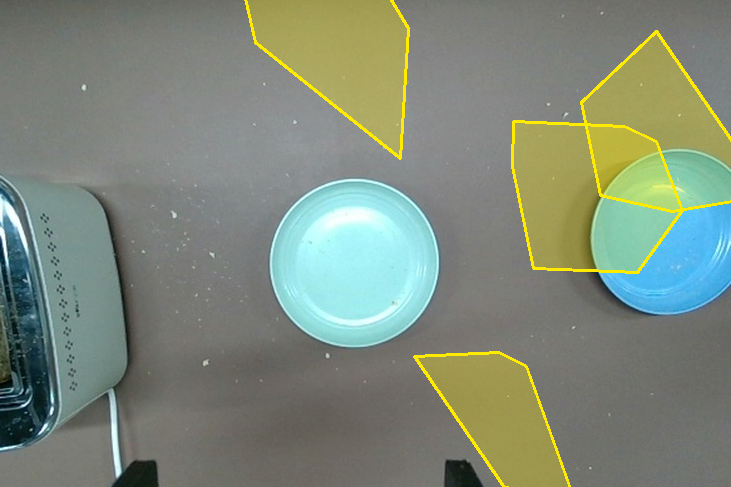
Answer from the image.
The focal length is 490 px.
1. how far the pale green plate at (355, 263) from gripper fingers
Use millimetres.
From the fingertips, the distance to the pale green plate at (355, 263) comes to 436 millimeters.
